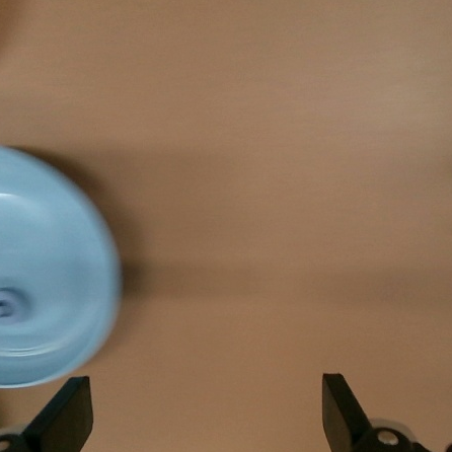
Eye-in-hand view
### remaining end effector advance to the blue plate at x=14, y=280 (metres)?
0.157 m

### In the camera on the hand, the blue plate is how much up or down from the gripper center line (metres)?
0.008 m up

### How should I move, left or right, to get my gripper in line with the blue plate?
left

